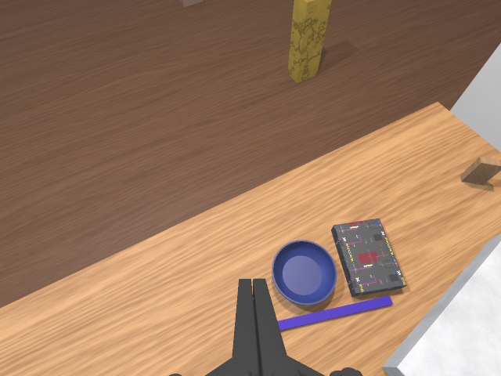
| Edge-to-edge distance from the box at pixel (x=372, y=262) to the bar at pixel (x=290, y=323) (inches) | 0.2 inches |
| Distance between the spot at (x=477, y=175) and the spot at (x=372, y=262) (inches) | 8.7 inches |
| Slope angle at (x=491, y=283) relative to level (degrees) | 0 degrees |
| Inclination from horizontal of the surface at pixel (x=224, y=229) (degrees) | 0 degrees |
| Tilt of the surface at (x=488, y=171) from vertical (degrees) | 0 degrees |
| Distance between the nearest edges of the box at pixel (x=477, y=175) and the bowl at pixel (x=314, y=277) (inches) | 10.0 inches |
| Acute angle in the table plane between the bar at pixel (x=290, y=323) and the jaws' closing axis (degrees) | 10 degrees |
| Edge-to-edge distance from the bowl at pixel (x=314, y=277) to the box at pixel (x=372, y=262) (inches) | 0.6 inches |
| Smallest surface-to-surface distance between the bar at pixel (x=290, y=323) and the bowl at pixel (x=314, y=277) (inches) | 0.5 inches |
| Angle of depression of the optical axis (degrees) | 59 degrees |
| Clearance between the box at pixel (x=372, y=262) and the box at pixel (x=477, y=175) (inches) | 6.4 inches |
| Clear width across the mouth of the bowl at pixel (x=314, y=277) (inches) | 3.0 inches |
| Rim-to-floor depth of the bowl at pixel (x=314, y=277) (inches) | 0.8 inches |
